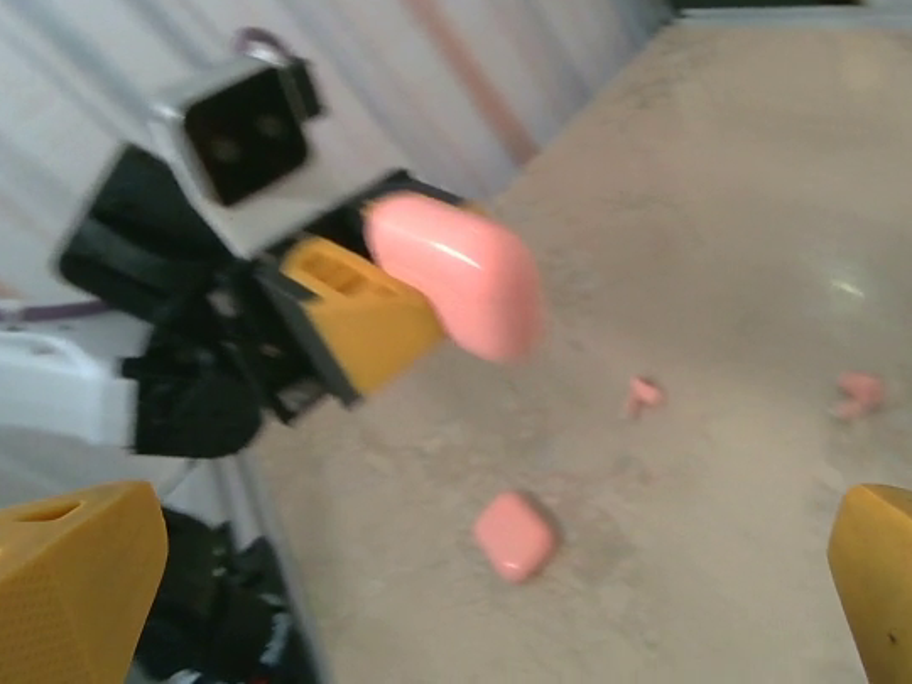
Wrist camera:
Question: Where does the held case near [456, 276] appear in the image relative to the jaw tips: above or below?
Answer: above

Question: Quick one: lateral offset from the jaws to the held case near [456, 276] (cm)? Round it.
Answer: left by 1 cm

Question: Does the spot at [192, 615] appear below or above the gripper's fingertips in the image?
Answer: below

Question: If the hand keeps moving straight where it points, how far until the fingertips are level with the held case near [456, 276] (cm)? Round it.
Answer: 9 cm

